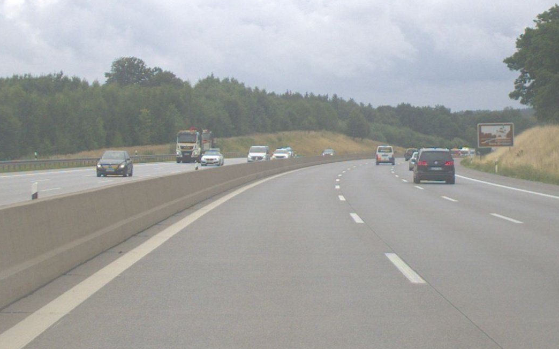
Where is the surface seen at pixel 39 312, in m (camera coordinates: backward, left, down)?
(-16.79, 2.20, 1.25)

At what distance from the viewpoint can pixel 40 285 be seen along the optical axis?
1872 cm

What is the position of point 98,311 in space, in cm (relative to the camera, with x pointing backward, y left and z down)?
(-1680, 166, 125)

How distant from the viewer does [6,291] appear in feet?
55.0

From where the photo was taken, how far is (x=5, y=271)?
17113 mm

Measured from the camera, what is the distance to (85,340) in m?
14.5

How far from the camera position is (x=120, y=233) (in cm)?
2712

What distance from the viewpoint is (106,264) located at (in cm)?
2345

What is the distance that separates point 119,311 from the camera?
55.8 feet

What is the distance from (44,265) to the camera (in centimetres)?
1942

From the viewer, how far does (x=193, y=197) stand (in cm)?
4364
